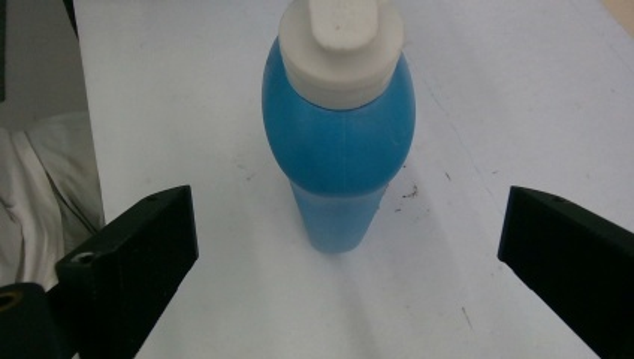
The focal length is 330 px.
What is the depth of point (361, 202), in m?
0.12
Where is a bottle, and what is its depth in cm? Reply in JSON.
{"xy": [340, 105], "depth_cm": 8.9}
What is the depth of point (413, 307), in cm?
23.3
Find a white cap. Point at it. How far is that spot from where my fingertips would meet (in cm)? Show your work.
Where the fingertips would meet: pixel (342, 198), depth ≈ 11.2 cm
White cap: pixel (341, 35), depth ≈ 7.1 cm
Forward = object depth - fingertip depth = 7.1 - 11.2 = -4.1 cm
Right of the fingertips ≈ -0.3 cm
Down from the fingertips ≈ -3.8 cm
Total distance = √(forward² + right² + down²) = √((-4.1)² + (-0.3)² + (-3.8)²) = 5.6 cm
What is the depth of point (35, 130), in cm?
42.2
